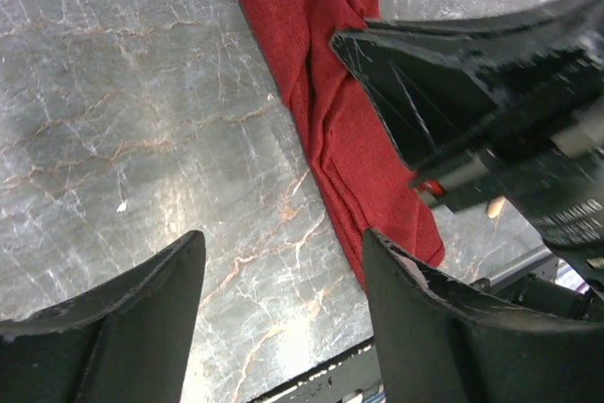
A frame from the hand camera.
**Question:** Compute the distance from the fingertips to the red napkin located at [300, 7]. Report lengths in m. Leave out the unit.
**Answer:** 0.136

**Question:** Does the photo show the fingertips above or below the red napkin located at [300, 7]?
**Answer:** below

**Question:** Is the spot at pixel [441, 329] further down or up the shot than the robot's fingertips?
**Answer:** down

